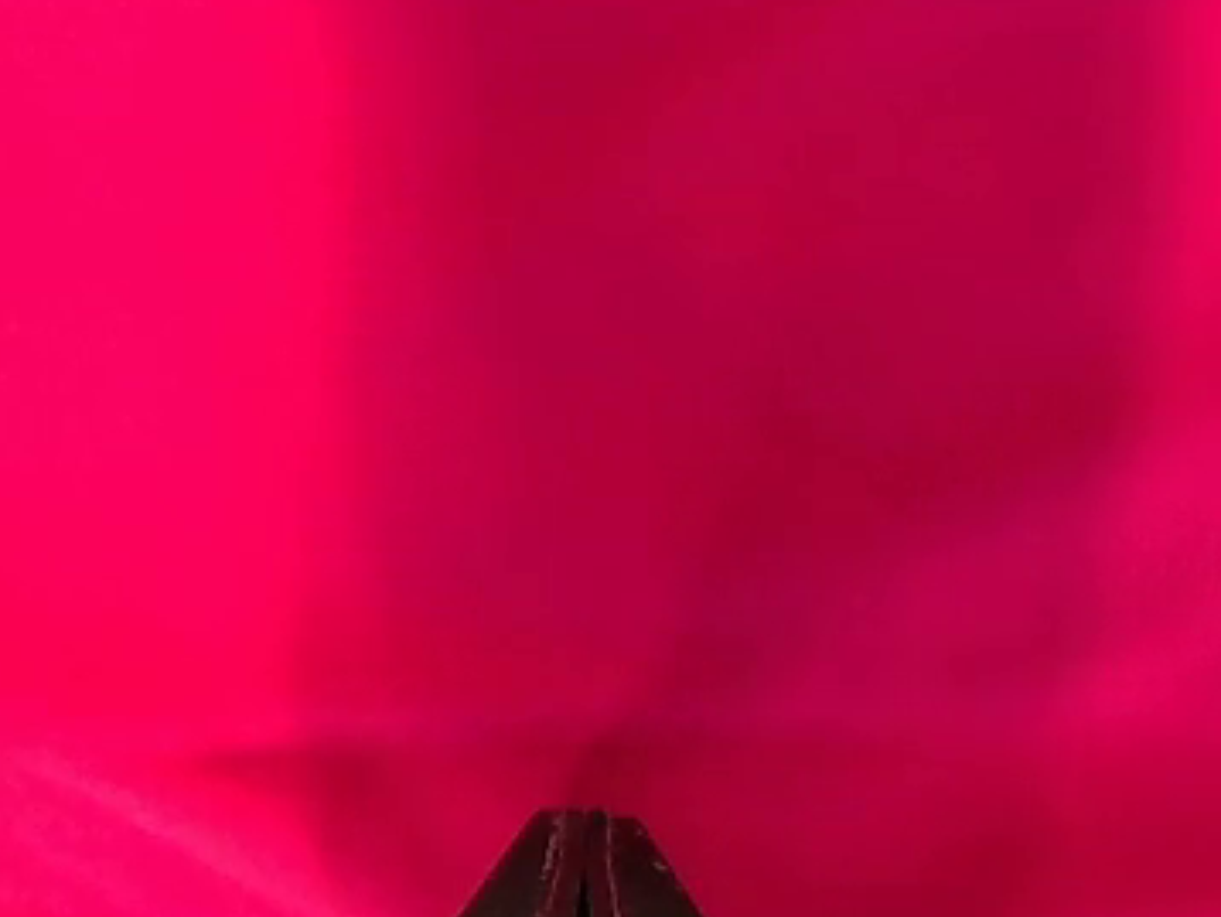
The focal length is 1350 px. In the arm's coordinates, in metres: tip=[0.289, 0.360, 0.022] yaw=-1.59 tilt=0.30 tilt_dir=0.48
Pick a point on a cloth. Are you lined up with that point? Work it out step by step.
Cloth: at (970, 380)
Going straight down, the gripper lands at: (588, 818)
Error right in the picture ≈ 0.034 m
Error up in the picture ≈ 0.055 m
Picture right, in the arm's axes = (cos(yaw), sin(yaw)) = (cos(-1.59), sin(-1.59)) = (-0.019, -1.000)
Picture up, in the arm's axes = (-sin(yaw), cos(yaw)) = (1.000, -0.019)
Move = error right * picture right + error up * picture up = 0.034 * (-0.019, -1.000) + 0.055 * (1.000, -0.019) = (0.054, -0.035) m
Target = tip + move = (0.289, 0.360) + (0.054, -0.035) = (0.343, 0.325) m
Length of the move = sqrt(0.054^2 + (-0.035)^2) = 0.064 m
Lined up (within 0.02 m)? 0.064 >= 0.02, so no
